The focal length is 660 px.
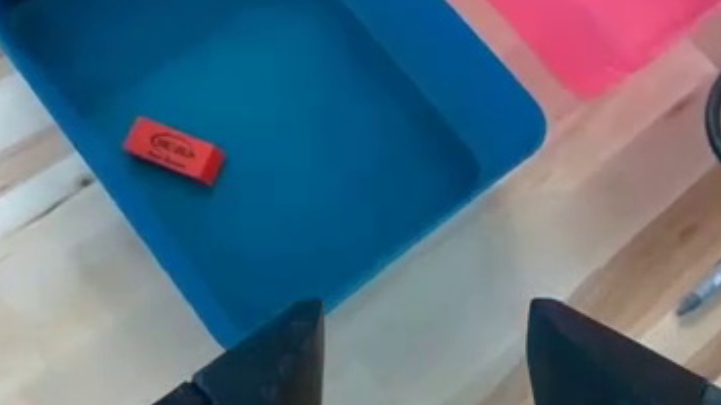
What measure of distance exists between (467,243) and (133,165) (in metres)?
0.18

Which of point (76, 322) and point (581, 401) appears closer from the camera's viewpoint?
point (581, 401)

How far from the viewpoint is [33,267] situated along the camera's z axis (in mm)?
334

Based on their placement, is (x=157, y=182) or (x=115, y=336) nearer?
(x=115, y=336)

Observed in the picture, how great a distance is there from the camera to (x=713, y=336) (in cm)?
36.5

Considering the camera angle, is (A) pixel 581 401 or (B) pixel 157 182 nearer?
(A) pixel 581 401

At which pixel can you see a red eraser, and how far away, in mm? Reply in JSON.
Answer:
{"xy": [174, 151], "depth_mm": 349}

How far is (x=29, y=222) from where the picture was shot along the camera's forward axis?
0.34 meters

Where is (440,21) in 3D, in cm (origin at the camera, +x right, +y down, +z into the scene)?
(4.2, -9.3, 34.2)

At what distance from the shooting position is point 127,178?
0.35 m

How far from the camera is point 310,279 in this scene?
348 mm

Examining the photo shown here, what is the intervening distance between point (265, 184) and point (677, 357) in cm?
24.7

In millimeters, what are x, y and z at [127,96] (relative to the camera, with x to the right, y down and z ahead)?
(-127, -58, 364)

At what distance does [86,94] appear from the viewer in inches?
14.23

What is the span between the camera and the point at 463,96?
0.36m

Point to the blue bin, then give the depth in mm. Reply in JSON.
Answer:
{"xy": [231, 70], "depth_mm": 377}

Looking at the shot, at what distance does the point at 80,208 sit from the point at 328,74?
0.15m

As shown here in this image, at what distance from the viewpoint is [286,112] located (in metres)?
0.37

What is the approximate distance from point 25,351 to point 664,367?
0.32 metres
